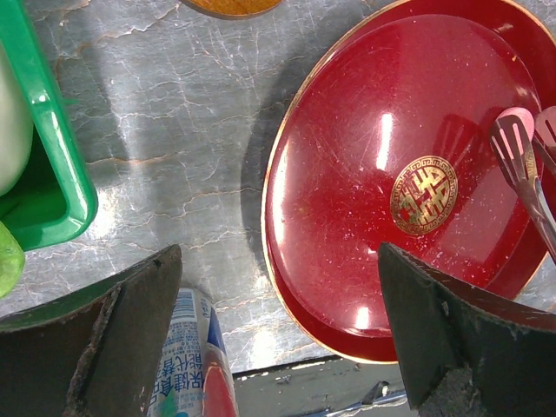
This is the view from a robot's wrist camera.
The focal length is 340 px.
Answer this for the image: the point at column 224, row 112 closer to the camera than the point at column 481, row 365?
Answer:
No.
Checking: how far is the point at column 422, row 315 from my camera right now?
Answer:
Around 10.1 cm.
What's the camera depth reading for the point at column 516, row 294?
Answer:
Around 33.3 cm.
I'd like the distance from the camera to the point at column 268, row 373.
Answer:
Around 29.8 cm.
